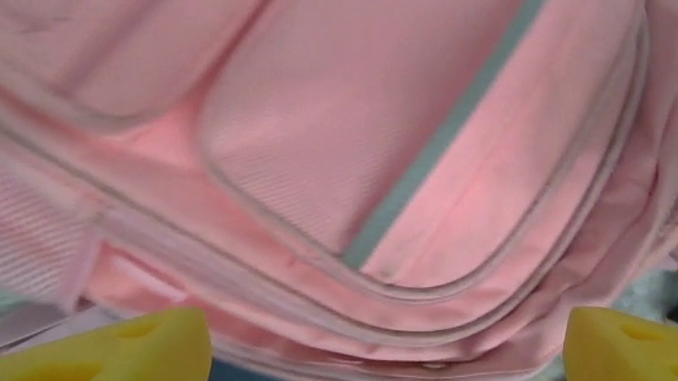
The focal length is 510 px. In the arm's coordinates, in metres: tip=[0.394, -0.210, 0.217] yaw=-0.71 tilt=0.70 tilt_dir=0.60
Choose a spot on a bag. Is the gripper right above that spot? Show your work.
Bag: pixel (351, 97)
Spot straight below the gripper: (323, 294)
Error right in the picture ≈ 0.009 m
Error up in the picture ≈ 0.083 m
Picture right, in the arm's axes = (cos(yaw), sin(yaw)) = (cos(-0.71), sin(-0.71)) = (0.758, -0.652)
Picture up, in the arm's axes = (-sin(yaw), cos(yaw)) = (0.652, 0.758)
Move = error right · picture right + error up · picture up = 0.009 · (0.758, -0.652) + 0.083 · (0.652, 0.758) = (0.061, 0.057) m
Target = tip + move = (0.394, -0.210) + (0.061, 0.057) = (0.455, -0.153) m
Length of the move = √(0.061² + 0.057²) = 0.083 m
Lined up (within 0.02 m)? 0.083 ≥ 0.02, so no
